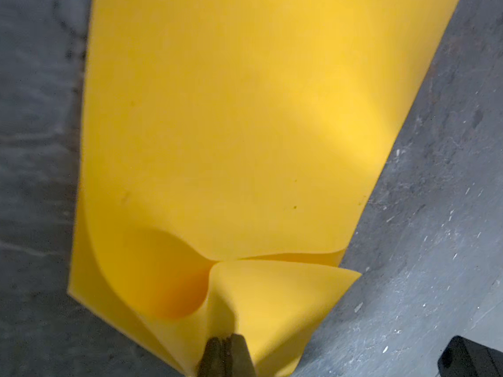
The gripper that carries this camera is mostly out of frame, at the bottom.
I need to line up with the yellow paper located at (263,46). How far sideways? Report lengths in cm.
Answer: 0.9 to the right
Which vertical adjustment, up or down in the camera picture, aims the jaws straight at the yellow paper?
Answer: up
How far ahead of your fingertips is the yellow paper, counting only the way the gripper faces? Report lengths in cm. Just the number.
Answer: 0.6
